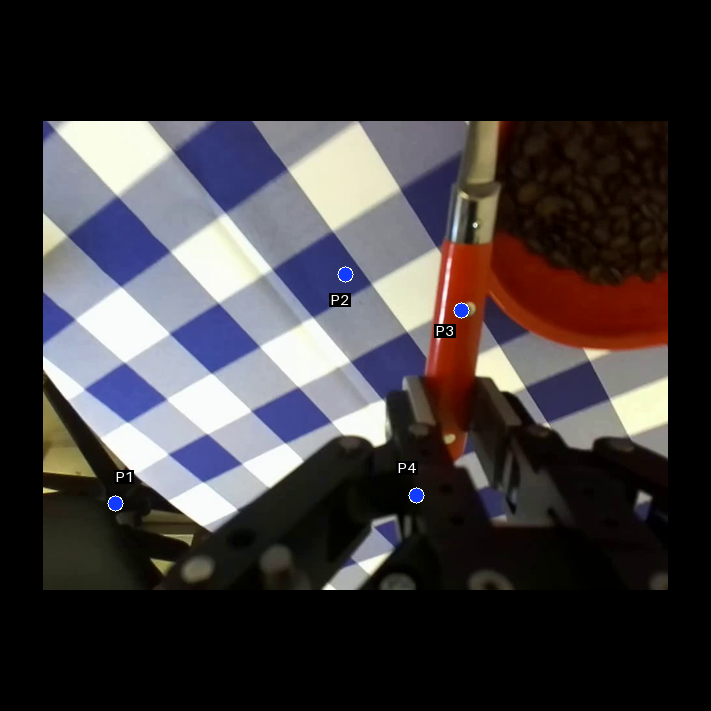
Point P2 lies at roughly 28.8 cm from the camera.
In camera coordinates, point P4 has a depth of 9.8 cm.
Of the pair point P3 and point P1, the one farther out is point P1.
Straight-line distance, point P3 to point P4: 5.6 cm.
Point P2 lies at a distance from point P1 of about 125.0 cm.
